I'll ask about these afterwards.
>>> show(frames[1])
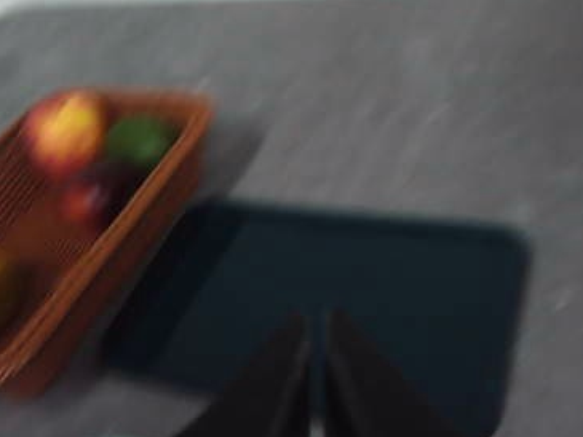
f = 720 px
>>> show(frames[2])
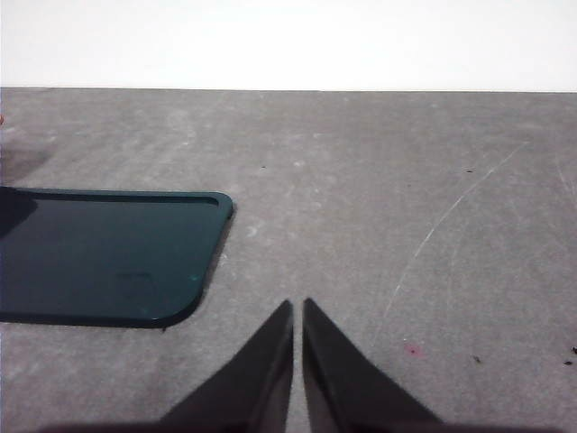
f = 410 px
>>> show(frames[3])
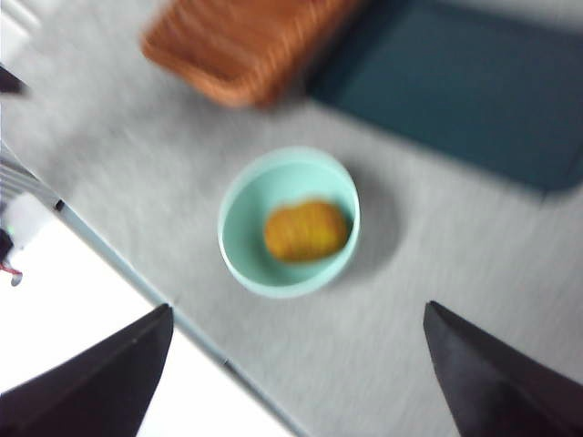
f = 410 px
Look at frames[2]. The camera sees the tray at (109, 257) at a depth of 32.2cm.
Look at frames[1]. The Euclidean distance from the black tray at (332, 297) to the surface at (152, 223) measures 15.8cm.
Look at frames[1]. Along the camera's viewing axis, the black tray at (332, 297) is 48.4cm out.
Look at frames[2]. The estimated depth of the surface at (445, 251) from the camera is 32.6cm.
